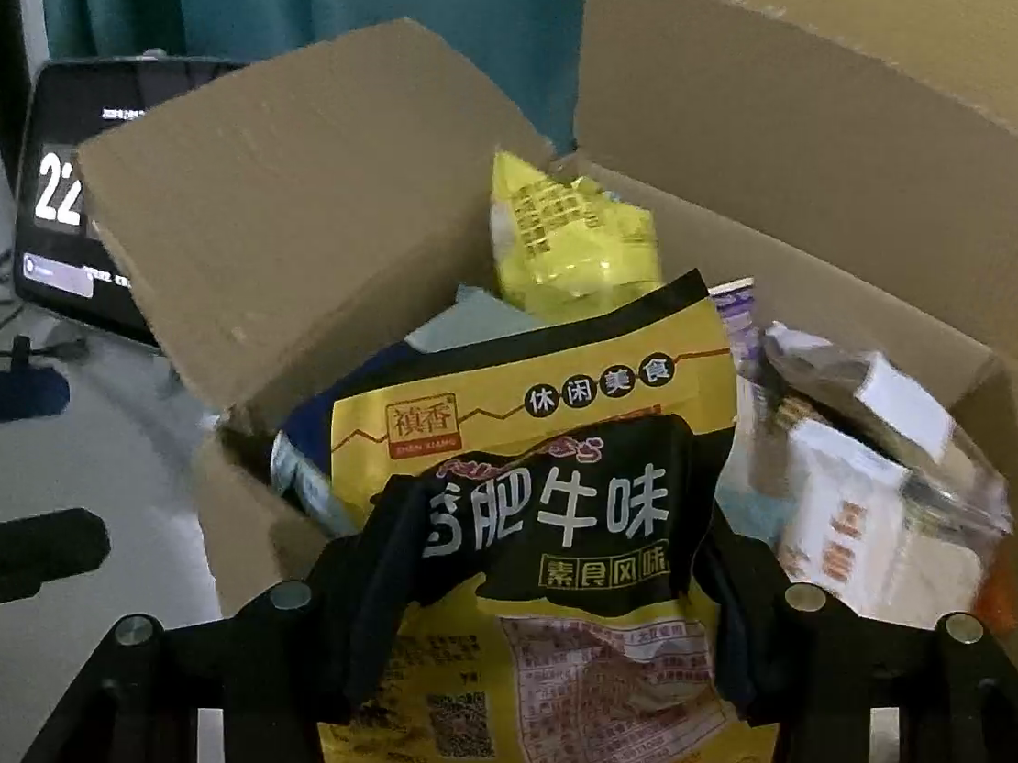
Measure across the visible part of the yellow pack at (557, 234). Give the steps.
Actual size ≈ 6.9 cm
Endpoints: (492, 241), (654, 225)
Size in the image = √((654 - 492)² + (241 - 225)²) = 163 px
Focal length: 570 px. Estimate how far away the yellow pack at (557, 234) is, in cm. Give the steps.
Depth = focal length × actual size / size in the image = 570 × 6.9 / 163 = 24.1 cm
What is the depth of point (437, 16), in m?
0.277
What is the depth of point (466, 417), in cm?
14.2
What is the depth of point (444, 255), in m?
0.231
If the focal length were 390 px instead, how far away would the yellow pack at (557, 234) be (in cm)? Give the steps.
Depth = focal length × actual size / size in the image = 390 × 6.9 / 163 = 16.5 cm
